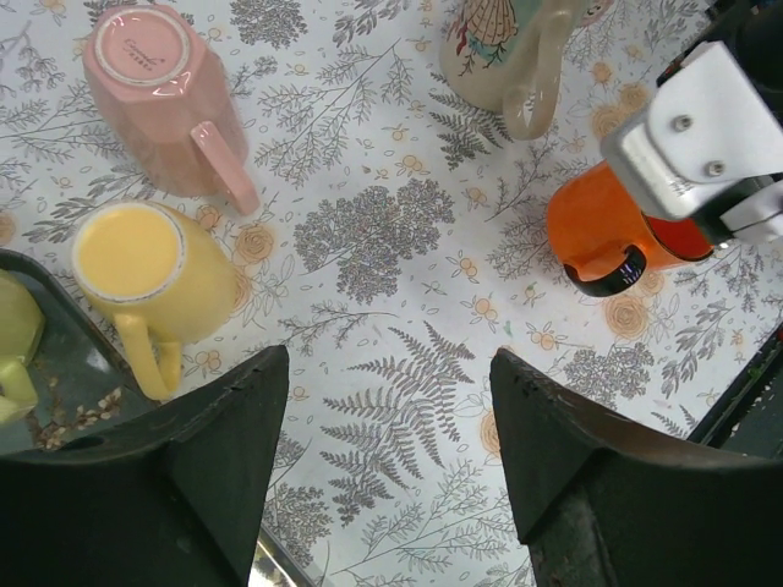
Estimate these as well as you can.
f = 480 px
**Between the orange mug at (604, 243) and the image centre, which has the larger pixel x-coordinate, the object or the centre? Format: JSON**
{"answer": "the object"}

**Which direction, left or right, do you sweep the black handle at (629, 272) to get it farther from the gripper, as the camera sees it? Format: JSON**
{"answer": "right"}

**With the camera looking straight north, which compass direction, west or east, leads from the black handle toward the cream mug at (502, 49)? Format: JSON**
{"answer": "west"}

